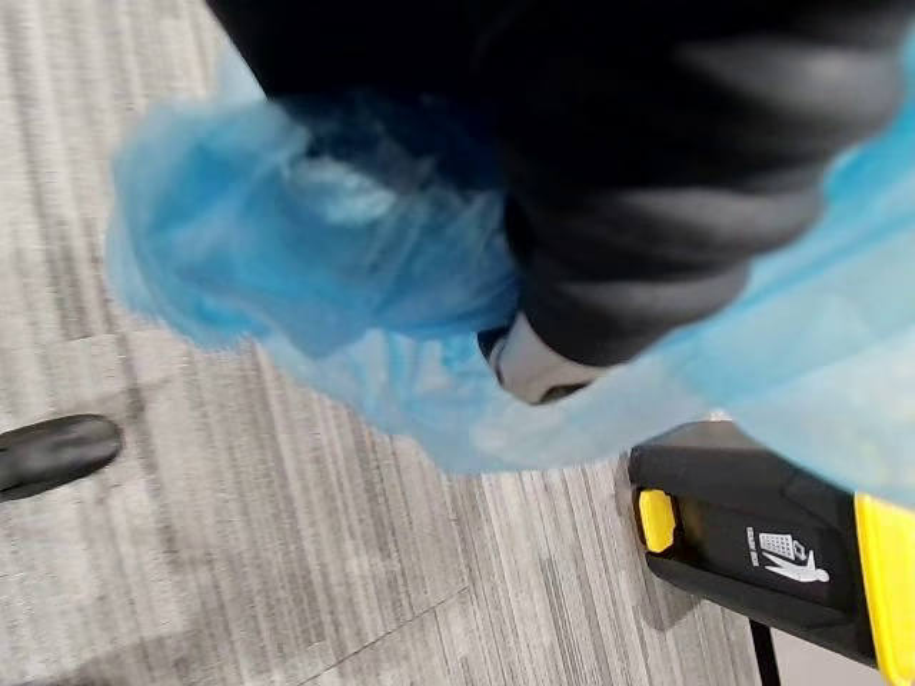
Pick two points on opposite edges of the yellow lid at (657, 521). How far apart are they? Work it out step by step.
Actual span ≈ 12.8 cm
Endpoints: (653, 490), (662, 551)
Span in pixels = sqrt((662 - 653)^2 + (551 - 490)^2) = 62 px
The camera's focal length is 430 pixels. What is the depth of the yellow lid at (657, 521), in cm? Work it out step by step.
Depth = focal length * actual span / span in pixels = 430 * 12.8 / 62 = 88.8 cm
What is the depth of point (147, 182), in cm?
8.7
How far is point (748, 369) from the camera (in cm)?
11.8
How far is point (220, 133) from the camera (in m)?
0.078
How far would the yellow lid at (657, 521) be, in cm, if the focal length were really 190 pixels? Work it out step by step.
Depth = focal length * actual span / span in pixels = 190 * 12.8 / 62 = 39.2 cm
